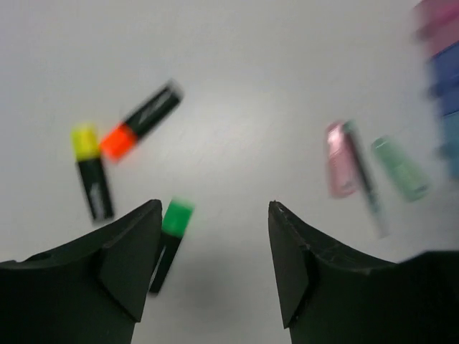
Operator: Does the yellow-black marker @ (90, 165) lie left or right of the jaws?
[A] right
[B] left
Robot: B
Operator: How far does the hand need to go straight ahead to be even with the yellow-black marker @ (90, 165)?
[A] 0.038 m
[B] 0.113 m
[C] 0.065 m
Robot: B
